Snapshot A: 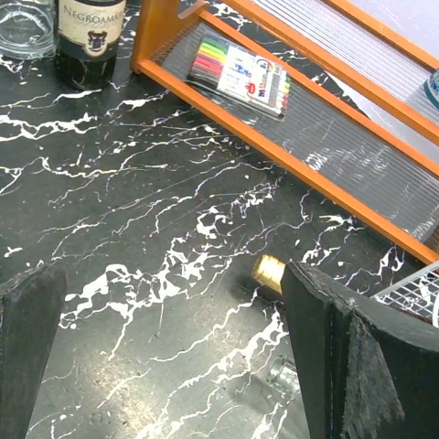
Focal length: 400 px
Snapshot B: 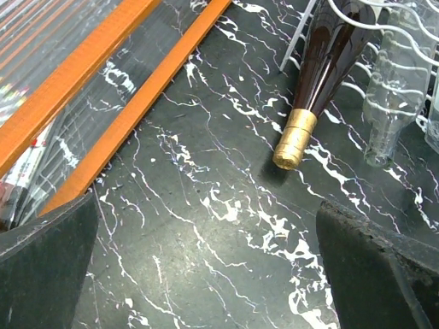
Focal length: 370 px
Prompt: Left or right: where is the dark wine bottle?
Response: Right.

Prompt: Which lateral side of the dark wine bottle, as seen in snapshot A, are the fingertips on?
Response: Right.

